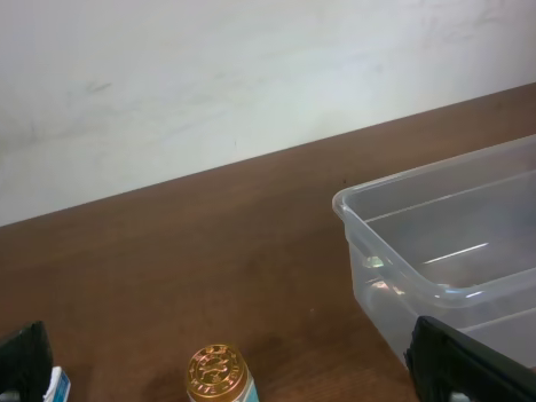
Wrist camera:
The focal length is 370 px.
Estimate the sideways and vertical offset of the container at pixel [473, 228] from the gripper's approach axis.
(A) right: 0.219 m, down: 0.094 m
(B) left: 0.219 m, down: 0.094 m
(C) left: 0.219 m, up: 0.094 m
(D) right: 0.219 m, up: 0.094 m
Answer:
A
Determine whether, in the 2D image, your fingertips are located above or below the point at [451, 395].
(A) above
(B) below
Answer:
A
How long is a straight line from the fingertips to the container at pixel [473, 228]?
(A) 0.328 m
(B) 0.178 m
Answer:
A
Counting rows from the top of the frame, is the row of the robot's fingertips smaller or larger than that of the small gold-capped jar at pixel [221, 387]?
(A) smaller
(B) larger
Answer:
A
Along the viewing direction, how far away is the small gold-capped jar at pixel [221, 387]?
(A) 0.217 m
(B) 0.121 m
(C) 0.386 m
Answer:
A
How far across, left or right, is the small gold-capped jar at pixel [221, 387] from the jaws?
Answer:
Left: 0.007 m
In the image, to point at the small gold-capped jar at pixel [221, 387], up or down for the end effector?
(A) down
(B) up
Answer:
A
